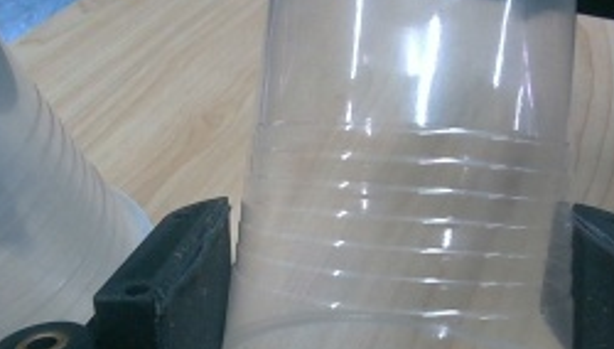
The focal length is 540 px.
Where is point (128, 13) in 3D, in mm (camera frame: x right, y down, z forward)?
(-132, -119, 419)

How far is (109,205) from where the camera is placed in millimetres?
120

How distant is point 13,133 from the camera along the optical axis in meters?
0.094

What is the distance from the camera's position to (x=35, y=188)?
0.098 m

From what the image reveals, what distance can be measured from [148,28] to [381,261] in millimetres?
366

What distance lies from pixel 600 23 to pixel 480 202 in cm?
33.2

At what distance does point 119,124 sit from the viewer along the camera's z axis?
32.3 centimetres

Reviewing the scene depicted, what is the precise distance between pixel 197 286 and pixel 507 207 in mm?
48

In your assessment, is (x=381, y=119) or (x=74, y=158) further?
(x=74, y=158)

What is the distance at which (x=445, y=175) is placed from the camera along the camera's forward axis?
0.251 ft

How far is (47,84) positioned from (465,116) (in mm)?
344

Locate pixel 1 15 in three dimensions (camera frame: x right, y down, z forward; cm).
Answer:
(-96.5, -49.7, 179.9)

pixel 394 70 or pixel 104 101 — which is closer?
pixel 394 70

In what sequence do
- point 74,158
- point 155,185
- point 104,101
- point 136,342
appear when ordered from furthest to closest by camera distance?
point 104,101 > point 155,185 > point 74,158 > point 136,342

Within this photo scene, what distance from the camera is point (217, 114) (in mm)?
318

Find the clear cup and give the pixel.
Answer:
[411, 210]

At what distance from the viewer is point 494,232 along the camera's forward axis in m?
0.075

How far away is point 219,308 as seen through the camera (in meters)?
0.092
